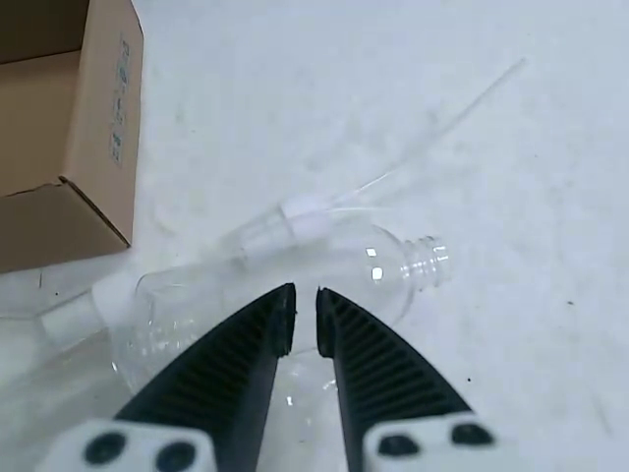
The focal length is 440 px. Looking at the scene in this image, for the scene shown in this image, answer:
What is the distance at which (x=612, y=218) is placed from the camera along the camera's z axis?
8.23 inches

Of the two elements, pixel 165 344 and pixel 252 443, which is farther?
pixel 165 344

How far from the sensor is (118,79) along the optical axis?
0.229 m

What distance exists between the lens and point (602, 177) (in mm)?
221

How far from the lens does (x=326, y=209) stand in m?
0.198

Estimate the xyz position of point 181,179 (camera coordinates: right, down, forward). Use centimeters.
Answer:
(-7.4, -2.9, 23.0)

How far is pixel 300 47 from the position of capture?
278 millimetres

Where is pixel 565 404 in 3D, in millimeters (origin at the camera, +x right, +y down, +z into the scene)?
(92, 64, 170)

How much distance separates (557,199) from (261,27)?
20.7cm

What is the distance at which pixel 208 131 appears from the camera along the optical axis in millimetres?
246

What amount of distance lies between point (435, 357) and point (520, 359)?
0.110 feet

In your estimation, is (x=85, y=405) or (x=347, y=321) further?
(x=85, y=405)

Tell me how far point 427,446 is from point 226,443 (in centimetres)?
3.4

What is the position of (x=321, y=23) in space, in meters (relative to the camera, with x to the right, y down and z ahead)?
(-0.001, -0.139, 0.289)

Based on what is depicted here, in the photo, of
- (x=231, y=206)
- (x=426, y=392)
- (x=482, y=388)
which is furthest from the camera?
(x=231, y=206)

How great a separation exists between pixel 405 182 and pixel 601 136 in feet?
0.357

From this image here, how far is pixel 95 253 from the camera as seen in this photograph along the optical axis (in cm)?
20.4

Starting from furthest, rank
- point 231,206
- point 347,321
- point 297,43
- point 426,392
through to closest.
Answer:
point 297,43, point 231,206, point 347,321, point 426,392

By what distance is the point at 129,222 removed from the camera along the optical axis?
8.46 inches

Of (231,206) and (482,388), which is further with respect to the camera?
(231,206)

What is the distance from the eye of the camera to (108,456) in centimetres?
6.8

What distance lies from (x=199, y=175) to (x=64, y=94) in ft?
0.353

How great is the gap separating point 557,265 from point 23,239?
22.9 cm
